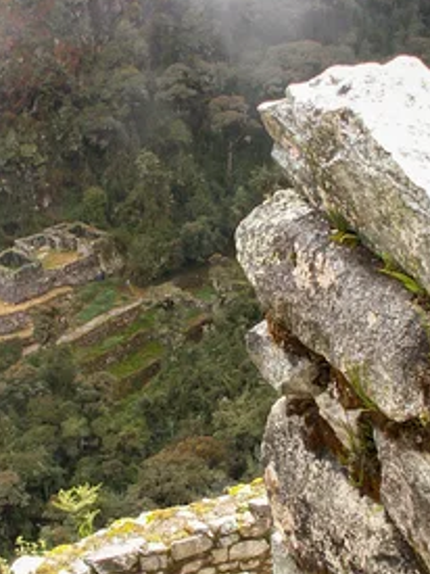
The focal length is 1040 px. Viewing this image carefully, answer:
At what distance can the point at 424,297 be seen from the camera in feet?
7.34

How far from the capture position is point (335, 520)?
2608mm

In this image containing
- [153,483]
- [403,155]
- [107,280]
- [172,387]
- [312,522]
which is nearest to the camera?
[403,155]

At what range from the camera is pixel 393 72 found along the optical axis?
8.31 ft

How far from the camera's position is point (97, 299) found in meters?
30.5

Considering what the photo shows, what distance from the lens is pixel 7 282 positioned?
30.6 m

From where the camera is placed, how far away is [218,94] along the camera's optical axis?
38.7 metres

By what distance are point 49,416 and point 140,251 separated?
8.31m

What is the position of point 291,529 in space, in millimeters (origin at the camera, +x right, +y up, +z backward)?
(211, -672, -2844)

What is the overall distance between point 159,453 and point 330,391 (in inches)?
723

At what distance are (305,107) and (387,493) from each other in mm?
953

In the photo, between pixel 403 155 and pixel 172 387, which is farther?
pixel 172 387

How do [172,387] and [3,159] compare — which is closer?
[172,387]

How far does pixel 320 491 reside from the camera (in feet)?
8.78

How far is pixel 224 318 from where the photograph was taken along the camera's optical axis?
86.4ft

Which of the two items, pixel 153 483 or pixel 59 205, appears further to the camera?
pixel 59 205

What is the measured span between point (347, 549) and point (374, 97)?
1109 millimetres

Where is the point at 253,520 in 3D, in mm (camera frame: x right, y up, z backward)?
(239, -1452, -6373)

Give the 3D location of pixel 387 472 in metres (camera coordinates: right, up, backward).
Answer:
(0.39, -0.42, -2.34)

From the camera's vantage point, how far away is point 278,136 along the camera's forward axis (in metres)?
2.80

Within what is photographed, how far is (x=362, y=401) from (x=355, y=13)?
4020cm

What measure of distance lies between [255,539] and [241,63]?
35.5 meters

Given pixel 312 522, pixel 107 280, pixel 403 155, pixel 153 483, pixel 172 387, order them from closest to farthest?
pixel 403 155
pixel 312 522
pixel 153 483
pixel 172 387
pixel 107 280
